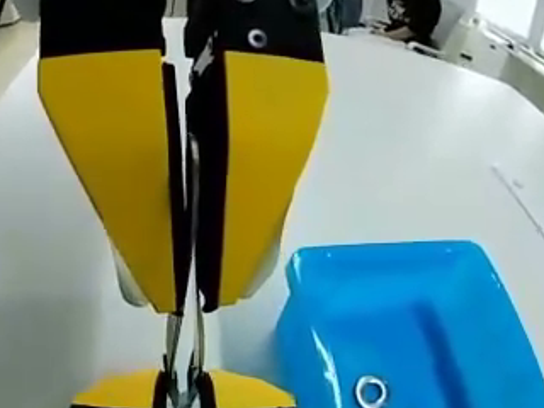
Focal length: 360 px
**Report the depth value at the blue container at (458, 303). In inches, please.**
7.3 inches.

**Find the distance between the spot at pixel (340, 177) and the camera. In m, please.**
0.293 metres.

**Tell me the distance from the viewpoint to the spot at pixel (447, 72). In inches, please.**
27.5 inches.

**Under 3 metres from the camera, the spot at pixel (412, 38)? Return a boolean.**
True

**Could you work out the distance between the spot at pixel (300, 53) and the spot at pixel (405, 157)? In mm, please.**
313 millimetres.

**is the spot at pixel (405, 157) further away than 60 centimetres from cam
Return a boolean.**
False

